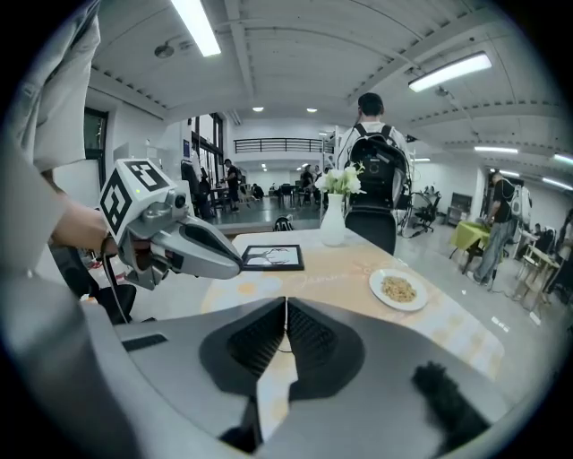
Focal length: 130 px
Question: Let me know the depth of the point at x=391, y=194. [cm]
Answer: Roughly 66.4 cm from the viewpoint.

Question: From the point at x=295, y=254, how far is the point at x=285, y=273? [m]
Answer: Roughly 0.100 m in a straight line.

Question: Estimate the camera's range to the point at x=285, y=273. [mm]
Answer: Looks like 365 mm.

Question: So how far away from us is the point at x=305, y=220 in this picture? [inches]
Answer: 125.6 in from the camera.

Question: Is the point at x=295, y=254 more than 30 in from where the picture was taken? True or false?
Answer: False

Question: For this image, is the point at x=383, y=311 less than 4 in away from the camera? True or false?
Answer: False

